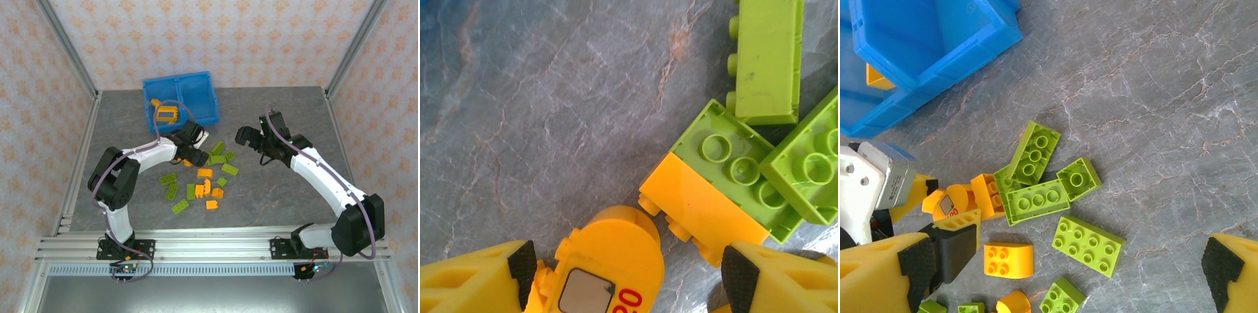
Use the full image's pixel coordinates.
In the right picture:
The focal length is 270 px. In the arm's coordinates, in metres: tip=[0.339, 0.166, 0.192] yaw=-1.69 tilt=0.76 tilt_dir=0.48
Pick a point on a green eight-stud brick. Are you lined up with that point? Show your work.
Green eight-stud brick: at (1088, 245)
Going straight down, the gripper lands at: (1160, 208)
Offset right in the picture ≈ -0.062 m
Offset up in the picture ≈ -0.035 m
Picture right, in the arm's axes = (cos(yaw), sin(yaw)) = (cos(-1.69), sin(-1.69)) = (-0.119, -0.993)
Picture up, in the arm's axes = (-sin(yaw), cos(yaw)) = (0.993, -0.119)
Move = offset right × picture right + offset up × picture up = -0.062 × (-0.119, -0.993) + (-0.035) × (0.993, -0.119) = (-0.027, 0.066) m
Goal = tip + move = (0.339, 0.166) + (-0.027, 0.066) = (0.312, 0.232) m
Length of the move = √((-0.027)² + 0.066²) = 0.071 m
Lined up (within 0.02 m)? 0.071 ≥ 0.02, so no
